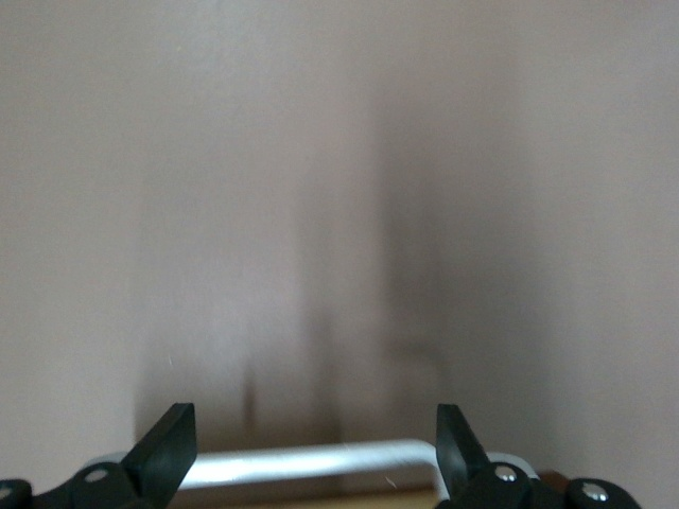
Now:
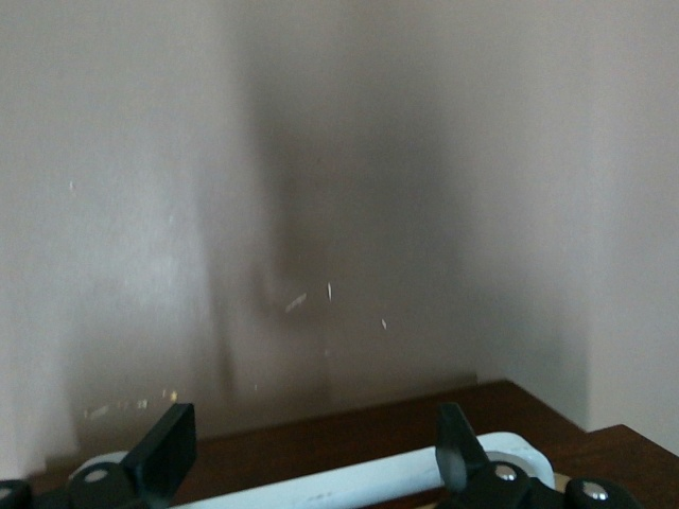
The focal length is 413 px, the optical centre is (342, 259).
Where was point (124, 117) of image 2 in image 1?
[212, 317]
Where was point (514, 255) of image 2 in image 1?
[518, 432]
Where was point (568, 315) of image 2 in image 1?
hidden
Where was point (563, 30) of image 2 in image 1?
[551, 245]
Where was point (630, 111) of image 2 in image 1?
[622, 308]
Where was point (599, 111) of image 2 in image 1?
[592, 308]
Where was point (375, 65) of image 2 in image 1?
[394, 277]
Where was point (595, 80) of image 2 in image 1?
[585, 282]
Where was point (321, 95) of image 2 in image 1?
[352, 301]
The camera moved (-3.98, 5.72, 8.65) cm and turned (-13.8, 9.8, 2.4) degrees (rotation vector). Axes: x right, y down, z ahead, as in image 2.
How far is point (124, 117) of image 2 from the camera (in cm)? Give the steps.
Same point in image 1: (212, 317)
Lens distortion: small
With the camera's turn undone = (212, 317) rotated by (13.8, -9.8, -2.4) degrees = (131, 225)
Disparity in y = 225 - 117 = 108 px
Pixels from centre = 225 - 259 = -34 px
Depth = (focal length · move down - pixels from centre · move ahead) / disparity = (413 · 5.72 - (-34) · 8.65) / 108 = (2362.36 - (-294.1)) / 108 = 2656.46 / 108 = 24.6 cm
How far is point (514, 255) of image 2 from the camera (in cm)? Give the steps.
Same point in image 1: (518, 432)
Lens distortion: small
With the camera's turn undone = (518, 432) rotated by (13.8, -9.8, -2.4) degrees = (435, 313)
Disparity in x = 435 - 514 = -79 px
Pixels from centre = 435 - 342 = 93 px
Depth = (focal length · move right - pixels from centre · move ahead) / disparity = (413 · (-3.98) - 93 · 8.65) / (-79) = (-1643.74 - 804.45) / (-79) = -2448.19 / (-79) = 31.0 cm
